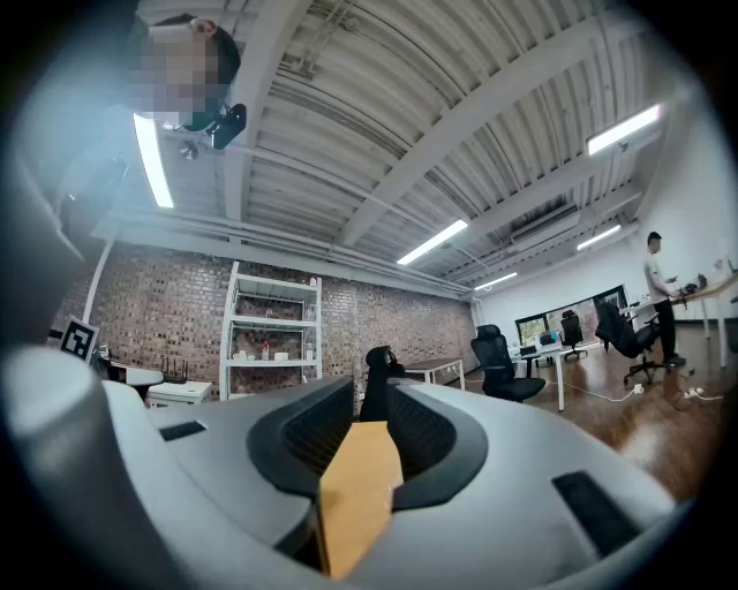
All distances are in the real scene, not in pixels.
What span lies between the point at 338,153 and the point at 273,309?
2073 millimetres

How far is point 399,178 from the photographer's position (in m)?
1.671

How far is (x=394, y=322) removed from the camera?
135.57 inches

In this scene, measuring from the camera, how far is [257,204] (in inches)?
78.82

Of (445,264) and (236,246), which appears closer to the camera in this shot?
(236,246)

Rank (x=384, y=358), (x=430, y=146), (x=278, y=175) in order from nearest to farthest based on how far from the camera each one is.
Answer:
1. (x=384, y=358)
2. (x=430, y=146)
3. (x=278, y=175)

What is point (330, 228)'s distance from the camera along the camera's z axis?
2710mm

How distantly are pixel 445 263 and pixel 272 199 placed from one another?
12.748 feet

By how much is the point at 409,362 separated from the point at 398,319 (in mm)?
900

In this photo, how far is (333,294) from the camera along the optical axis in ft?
9.453

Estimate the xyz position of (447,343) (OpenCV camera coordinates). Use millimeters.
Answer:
(2109, 1367, 4284)

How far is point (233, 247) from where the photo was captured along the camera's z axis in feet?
7.022

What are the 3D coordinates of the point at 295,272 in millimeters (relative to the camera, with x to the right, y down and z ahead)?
(-1145, -315, 2631)

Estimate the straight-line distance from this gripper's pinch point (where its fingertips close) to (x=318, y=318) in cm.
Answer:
191.1

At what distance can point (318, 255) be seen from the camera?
104.05 inches

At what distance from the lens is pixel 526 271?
3.773 meters

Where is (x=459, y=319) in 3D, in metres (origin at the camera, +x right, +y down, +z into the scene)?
(2.842, 0.854, 5.039)

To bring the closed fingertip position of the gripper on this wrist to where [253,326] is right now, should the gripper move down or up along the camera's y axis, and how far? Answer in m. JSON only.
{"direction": "down", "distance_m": 0.382}

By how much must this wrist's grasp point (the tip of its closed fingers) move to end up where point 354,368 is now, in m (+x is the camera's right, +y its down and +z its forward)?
(-0.209, 1.143, 2.509)

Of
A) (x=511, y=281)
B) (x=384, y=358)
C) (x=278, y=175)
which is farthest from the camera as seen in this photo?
(x=511, y=281)

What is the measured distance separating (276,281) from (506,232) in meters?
4.147

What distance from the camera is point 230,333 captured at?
1740mm

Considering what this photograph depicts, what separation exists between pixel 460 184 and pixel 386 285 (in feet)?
7.456

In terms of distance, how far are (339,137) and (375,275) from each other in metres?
2.494

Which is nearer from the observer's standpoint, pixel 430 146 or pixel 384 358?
pixel 384 358

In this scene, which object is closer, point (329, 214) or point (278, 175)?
point (278, 175)

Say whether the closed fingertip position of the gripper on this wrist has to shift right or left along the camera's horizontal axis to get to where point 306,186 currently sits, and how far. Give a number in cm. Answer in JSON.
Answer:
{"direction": "left", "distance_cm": 75.2}
